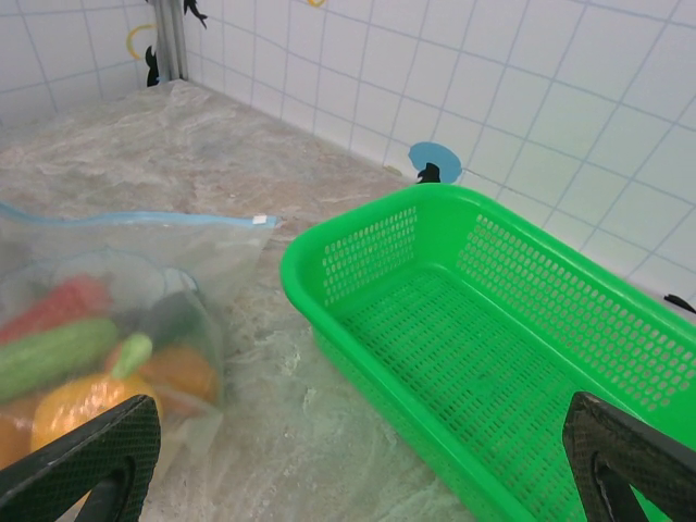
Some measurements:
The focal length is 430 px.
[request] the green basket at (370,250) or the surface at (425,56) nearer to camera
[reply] The green basket at (370,250) is nearer the lens.
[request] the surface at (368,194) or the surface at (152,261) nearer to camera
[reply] The surface at (152,261) is nearer the lens.
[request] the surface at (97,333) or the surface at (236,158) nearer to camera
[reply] The surface at (97,333) is nearer the lens.
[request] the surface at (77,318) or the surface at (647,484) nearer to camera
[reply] The surface at (647,484) is nearer the lens.
